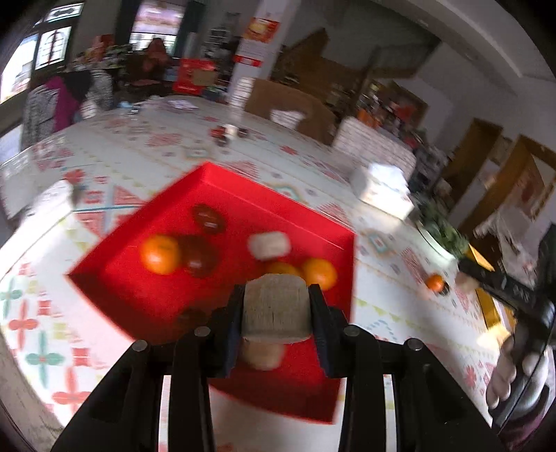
**Depth reading at the pale block located at [269, 245]?**
approx. 8.6 inches

**Is the red tray located at [128, 278] more in the foreground than the tan block located at [274, 312]?**
nope

**Is point [323, 349] or point [115, 137] the nearer one?**
point [323, 349]

**Find out if point [150, 257] is farther than 10 inches from the camera**
nope

